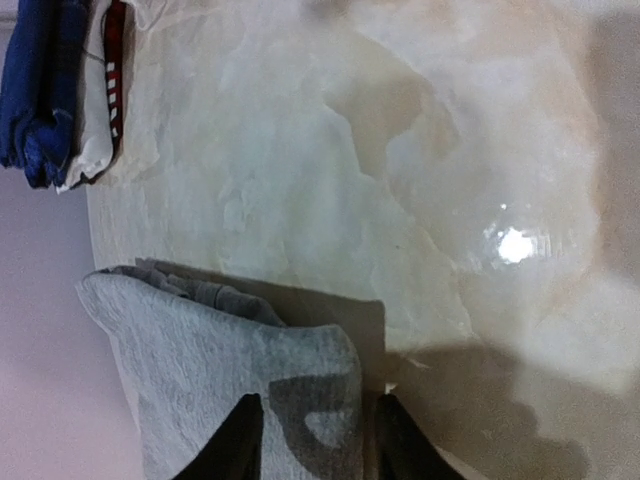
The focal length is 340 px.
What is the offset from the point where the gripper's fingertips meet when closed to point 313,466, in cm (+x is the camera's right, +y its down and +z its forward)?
(-0.2, 2.5, 0.3)

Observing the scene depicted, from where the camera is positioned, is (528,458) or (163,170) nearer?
(528,458)

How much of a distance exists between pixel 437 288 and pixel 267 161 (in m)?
0.07

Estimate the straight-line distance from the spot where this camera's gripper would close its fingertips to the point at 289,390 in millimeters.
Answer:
11

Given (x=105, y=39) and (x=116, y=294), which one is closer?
(x=116, y=294)

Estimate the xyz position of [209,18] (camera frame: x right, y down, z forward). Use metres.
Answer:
(-0.054, -0.109, 0.142)

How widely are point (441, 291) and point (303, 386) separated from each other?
0.05m

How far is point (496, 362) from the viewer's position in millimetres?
71

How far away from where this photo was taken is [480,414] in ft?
0.24

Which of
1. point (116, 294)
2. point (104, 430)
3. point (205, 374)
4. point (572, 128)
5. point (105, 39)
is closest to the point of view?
point (572, 128)

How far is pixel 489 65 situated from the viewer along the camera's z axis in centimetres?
6.4

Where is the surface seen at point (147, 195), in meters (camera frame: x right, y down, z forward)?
(-0.119, -0.028, 0.218)

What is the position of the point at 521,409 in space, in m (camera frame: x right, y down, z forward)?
(0.050, 0.043, 0.066)

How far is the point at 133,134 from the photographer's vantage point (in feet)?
0.77

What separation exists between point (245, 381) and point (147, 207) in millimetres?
164

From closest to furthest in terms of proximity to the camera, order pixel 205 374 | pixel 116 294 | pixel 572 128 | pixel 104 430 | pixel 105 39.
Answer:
pixel 572 128, pixel 205 374, pixel 116 294, pixel 105 39, pixel 104 430

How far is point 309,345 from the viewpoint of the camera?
8.8 centimetres

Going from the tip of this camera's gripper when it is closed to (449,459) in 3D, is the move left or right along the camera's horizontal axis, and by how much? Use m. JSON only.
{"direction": "right", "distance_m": 0.039}

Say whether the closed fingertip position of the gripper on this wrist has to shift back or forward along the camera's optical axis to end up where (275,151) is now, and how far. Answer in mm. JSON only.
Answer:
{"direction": "forward", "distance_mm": 24}

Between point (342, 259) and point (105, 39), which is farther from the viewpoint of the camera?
point (105, 39)

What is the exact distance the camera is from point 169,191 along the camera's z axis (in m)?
0.19

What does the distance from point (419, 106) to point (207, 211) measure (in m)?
0.11

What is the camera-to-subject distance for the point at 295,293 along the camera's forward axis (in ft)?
0.39

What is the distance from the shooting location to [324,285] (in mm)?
108

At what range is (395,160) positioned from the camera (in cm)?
8.5

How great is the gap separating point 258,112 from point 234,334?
80mm
